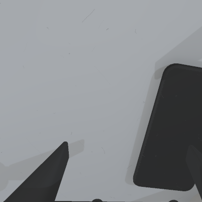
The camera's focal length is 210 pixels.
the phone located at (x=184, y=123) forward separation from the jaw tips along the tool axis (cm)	6
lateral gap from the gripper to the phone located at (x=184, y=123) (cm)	right: 6
